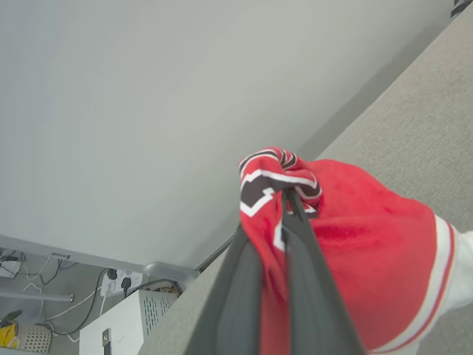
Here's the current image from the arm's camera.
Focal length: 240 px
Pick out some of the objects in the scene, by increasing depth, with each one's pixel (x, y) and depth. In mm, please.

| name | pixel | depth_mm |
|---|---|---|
| white metal box | [129, 323] | 641 |
| white perforated basket | [32, 337] | 900 |
| white power strip | [111, 287] | 920 |

